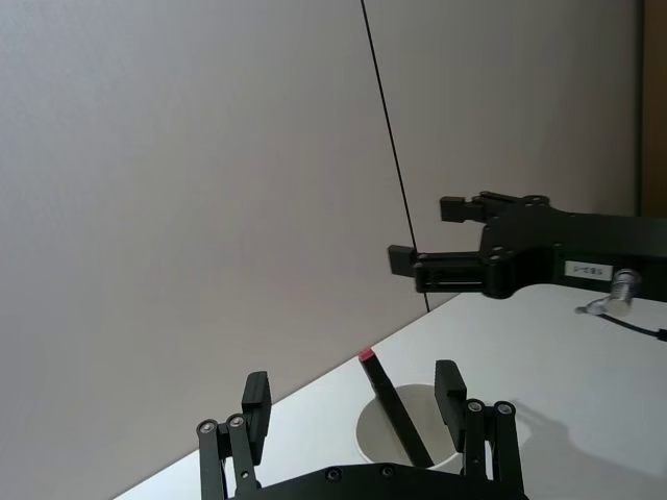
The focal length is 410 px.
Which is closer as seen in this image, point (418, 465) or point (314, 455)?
point (418, 465)

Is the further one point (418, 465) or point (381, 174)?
point (381, 174)

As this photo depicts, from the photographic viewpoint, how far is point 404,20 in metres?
0.520

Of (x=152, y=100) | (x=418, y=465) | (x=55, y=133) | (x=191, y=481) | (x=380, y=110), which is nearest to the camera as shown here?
(x=418, y=465)

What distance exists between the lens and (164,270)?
0.427 m

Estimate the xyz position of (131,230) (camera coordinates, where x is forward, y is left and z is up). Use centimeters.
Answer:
(40.6, 20.2, 1.3)

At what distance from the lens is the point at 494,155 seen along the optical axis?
0.643 meters

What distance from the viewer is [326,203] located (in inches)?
20.14

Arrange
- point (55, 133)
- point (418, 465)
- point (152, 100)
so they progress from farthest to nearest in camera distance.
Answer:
point (152, 100)
point (55, 133)
point (418, 465)

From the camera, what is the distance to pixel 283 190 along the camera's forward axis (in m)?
0.480

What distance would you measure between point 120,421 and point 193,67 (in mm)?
374

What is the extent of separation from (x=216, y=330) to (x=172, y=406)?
0.095 metres

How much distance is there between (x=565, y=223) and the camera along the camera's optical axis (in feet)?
0.759

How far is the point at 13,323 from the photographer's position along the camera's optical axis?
1.207ft

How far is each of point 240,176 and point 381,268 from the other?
23.4cm

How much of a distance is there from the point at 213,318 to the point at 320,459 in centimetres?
19.0

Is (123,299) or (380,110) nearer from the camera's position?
(123,299)

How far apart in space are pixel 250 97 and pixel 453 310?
41.1 cm

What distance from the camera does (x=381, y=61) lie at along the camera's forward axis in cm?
51.6

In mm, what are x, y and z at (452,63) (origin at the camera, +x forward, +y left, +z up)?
(569, -164, 252)

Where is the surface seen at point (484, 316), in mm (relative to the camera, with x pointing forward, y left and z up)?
(585, -213, -103)

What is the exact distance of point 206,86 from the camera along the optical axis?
41.9 centimetres

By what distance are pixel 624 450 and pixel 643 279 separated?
260 millimetres
